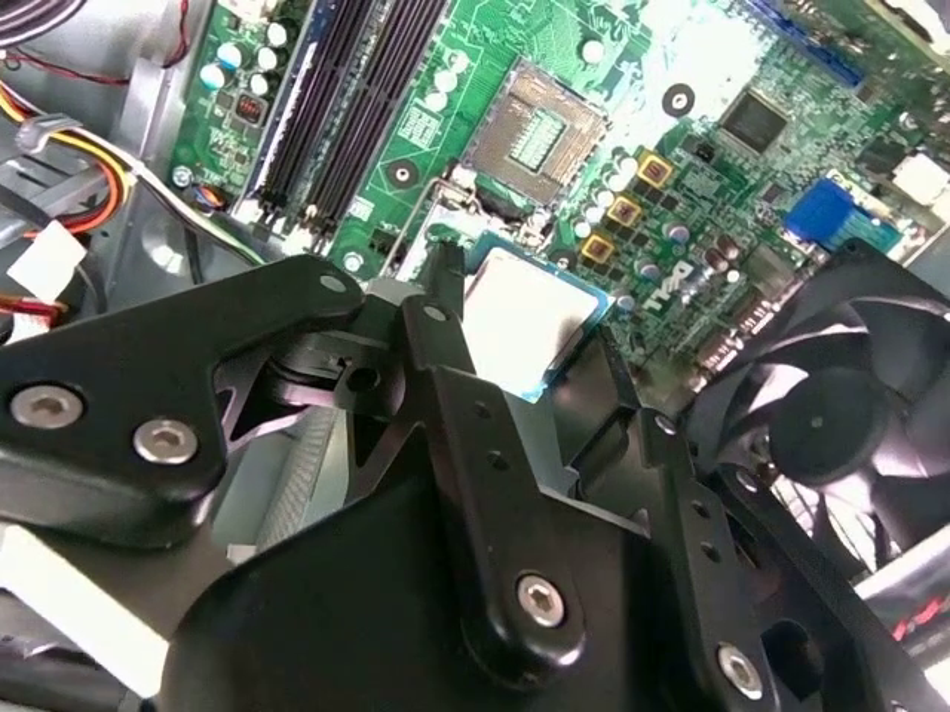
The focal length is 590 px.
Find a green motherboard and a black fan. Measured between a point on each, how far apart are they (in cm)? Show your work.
Green motherboard: at (641, 140), depth ≈ 22.1 cm
Black fan: at (833, 401), depth ≈ 16.9 cm
Difference in the image plane ≈ 10.3 cm
Depth difference = 22.1 - 16.9 = 5.2 cm
Distance = sqrt(difference in the image plane^2 + depth difference^2) = sqrt(10.3^2 + 5.2^2) = 11.5 cm
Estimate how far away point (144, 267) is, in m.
0.261
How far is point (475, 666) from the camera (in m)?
0.059
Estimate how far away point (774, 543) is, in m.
0.104
